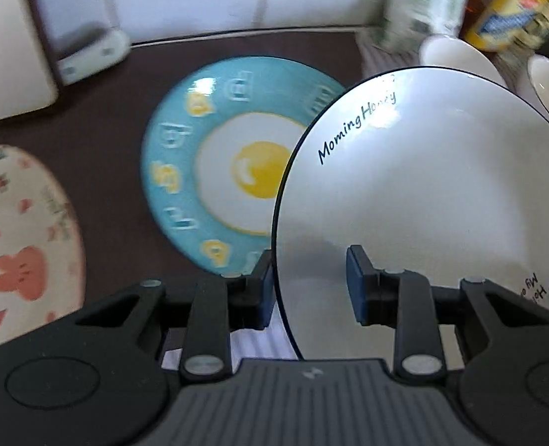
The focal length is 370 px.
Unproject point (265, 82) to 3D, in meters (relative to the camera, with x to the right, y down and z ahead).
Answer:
(-0.010, -0.126, 0.315)

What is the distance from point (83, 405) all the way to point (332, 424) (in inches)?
1.59

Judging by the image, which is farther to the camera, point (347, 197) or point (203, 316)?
point (347, 197)

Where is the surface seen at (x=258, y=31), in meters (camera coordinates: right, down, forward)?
(-0.022, -0.207, 0.363)

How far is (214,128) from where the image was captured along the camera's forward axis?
298 millimetres

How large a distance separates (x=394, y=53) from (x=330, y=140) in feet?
1.002

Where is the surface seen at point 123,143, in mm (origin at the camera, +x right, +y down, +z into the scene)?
(-135, -67, 303)

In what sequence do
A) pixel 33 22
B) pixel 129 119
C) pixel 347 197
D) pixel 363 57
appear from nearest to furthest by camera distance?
pixel 347 197
pixel 33 22
pixel 129 119
pixel 363 57

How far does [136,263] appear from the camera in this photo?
28.0cm

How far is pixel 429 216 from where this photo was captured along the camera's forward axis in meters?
0.175

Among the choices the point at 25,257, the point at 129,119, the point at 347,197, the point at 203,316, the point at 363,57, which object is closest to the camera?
the point at 203,316

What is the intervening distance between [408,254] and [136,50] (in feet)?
1.045

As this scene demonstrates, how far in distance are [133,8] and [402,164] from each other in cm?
28.0

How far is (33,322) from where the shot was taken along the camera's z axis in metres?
0.240

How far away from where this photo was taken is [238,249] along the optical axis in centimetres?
27.8

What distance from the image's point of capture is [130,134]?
1.004 ft

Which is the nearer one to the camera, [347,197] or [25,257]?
[347,197]

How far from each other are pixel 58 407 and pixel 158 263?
242 mm

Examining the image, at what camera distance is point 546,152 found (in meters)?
0.171

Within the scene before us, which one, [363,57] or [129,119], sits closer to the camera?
[129,119]

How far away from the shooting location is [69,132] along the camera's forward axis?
0.293 metres

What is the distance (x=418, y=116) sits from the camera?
0.571 ft

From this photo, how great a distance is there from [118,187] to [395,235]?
229 mm
